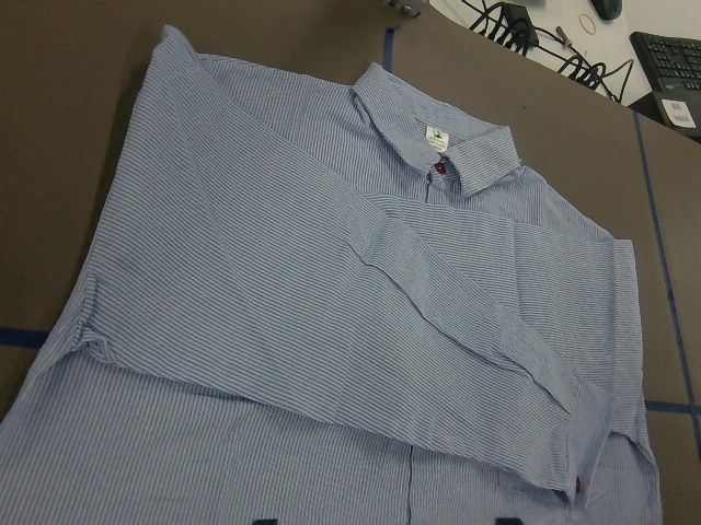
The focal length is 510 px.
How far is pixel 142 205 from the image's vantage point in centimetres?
33.7

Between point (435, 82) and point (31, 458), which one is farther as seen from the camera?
point (435, 82)

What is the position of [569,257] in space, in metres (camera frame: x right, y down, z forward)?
(0.229, -0.008, 0.535)

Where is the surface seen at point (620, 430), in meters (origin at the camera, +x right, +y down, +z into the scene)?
(0.255, 0.157, 0.482)

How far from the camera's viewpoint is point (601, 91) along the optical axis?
88.3 centimetres

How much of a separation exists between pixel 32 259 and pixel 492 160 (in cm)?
40.3

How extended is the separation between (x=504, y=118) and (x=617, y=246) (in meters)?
0.19

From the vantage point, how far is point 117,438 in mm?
290

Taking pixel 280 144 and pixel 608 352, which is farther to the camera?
pixel 608 352

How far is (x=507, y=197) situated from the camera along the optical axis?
20.40 inches

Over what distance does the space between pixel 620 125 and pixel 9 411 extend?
0.73 m

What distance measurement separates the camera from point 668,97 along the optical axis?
85.6 centimetres

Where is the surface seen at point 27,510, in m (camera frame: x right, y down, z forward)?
(-0.167, 0.127, 0.262)

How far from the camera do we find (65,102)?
338 millimetres

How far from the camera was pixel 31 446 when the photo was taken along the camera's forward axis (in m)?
0.27

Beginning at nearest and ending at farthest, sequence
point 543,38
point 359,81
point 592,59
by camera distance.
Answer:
1. point 359,81
2. point 543,38
3. point 592,59

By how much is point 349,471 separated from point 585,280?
333mm

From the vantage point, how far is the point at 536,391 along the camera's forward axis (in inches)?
17.47

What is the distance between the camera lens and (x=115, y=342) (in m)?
0.30

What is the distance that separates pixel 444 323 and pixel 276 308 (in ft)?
0.49

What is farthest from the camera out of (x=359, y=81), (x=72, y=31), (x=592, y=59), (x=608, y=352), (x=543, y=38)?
(x=592, y=59)

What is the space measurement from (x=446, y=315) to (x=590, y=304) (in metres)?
0.19

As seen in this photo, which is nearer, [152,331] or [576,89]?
[152,331]
